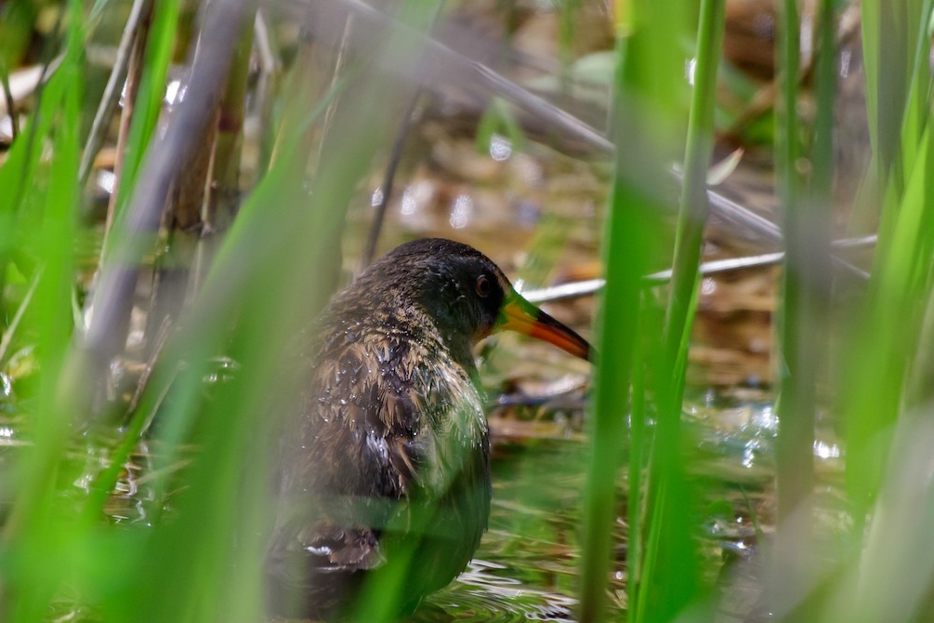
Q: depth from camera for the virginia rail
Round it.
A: The depth of the virginia rail is 68 cm.
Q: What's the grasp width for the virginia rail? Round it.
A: In reality, the virginia rail is 7 cm wide.
